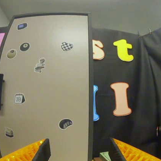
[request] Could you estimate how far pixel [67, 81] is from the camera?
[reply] 41.4 centimetres
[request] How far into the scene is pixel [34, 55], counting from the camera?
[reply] 43.2 centimetres
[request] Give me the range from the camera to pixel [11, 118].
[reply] 37.2 centimetres
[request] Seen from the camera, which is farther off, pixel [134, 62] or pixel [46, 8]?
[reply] pixel [46, 8]
